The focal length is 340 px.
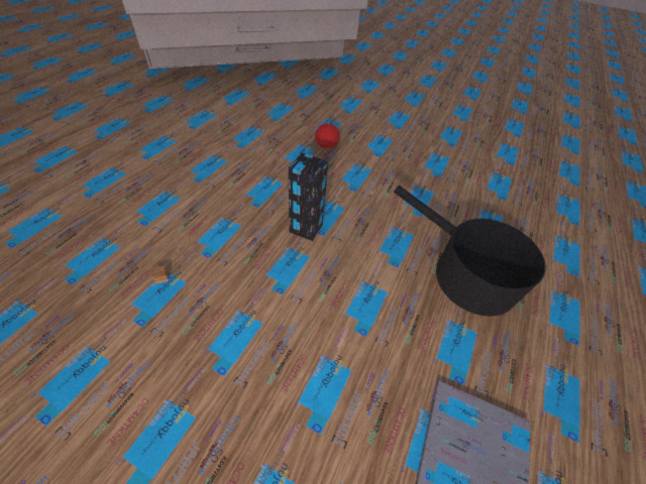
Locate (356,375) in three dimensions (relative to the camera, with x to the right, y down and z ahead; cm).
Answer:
(6.6, 26.0, 65.1)

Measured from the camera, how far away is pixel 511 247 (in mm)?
810

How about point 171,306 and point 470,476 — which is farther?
point 171,306

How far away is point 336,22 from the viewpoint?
1.379 m

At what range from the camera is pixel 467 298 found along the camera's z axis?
73.5 centimetres

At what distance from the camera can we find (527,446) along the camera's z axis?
0.576 m

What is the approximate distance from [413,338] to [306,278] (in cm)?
27.1

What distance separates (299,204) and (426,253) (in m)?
0.353

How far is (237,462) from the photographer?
54.7 centimetres

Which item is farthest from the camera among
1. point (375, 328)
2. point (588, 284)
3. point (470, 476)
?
point (588, 284)

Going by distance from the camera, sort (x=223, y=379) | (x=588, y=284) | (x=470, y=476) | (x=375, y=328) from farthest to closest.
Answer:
(x=588, y=284)
(x=375, y=328)
(x=223, y=379)
(x=470, y=476)

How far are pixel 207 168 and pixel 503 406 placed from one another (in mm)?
965

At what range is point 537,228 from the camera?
3.127ft

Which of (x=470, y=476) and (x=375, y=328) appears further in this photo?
(x=375, y=328)

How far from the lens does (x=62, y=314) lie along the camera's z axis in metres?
0.694

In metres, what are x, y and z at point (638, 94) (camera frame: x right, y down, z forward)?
(1.509, -0.708, 1.603)

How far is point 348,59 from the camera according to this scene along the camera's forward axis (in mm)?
1649

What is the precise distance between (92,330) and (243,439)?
1.252 feet

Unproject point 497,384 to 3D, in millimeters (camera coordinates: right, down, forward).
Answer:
(341, 280, 657)

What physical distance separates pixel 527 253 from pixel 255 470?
0.713 metres

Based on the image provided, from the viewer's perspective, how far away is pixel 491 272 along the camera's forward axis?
833mm

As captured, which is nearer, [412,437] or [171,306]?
[412,437]

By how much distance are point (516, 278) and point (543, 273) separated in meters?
0.117
